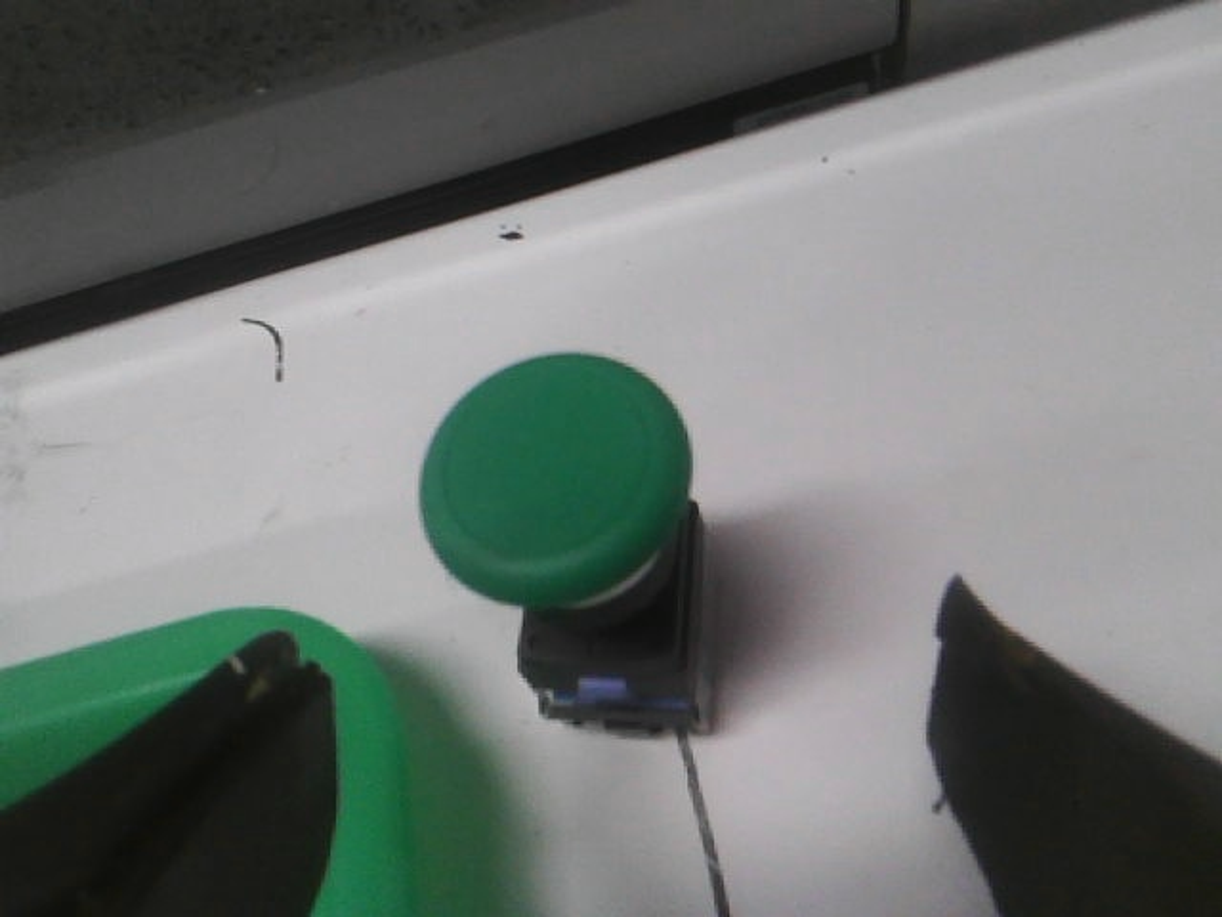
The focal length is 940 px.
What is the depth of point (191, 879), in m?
0.085
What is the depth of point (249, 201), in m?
0.260
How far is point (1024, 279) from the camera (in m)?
0.218
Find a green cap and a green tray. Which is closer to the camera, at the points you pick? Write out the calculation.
Green cap: pixel (558, 469), depth ≈ 12.6 cm
Green tray: pixel (69, 702), depth ≈ 16.7 cm
Compare the depths: 12.6 < 16.7
Answer: green cap
